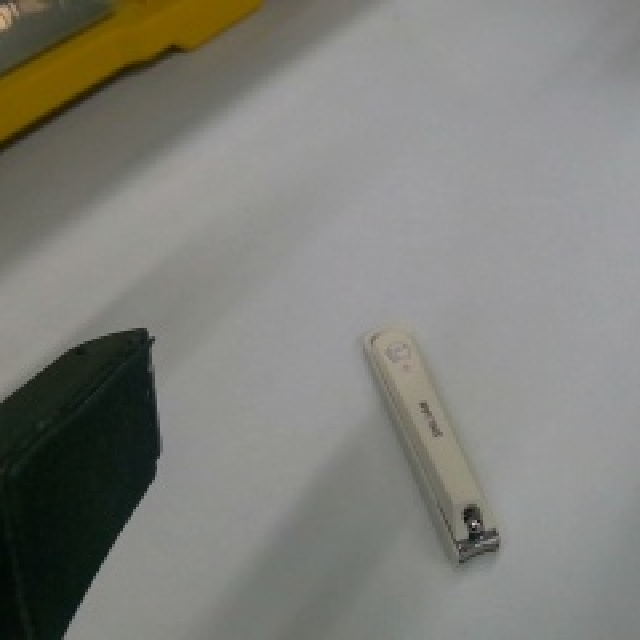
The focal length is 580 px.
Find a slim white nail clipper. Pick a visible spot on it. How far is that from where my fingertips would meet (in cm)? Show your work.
Where the fingertips would meet: pixel (399, 358), depth ≈ 11.4 cm
Slim white nail clipper: pixel (465, 524), depth ≈ 14.3 cm
Ahead = object depth - fingertip depth = 14.3 - 11.4 = 2.9 cm
Right of the fingertips ≈ 1.9 cm
Down from the fingertips ≈ 4.3 cm
Straight-line distance = sqrt(ahead^2 + right^2 + down^2) = sqrt(2.9^2 + 1.9^2 + 4.3^2) = 5.5 cm
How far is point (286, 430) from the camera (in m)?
0.17
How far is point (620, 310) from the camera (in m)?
0.19
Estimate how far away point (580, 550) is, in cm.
14.9
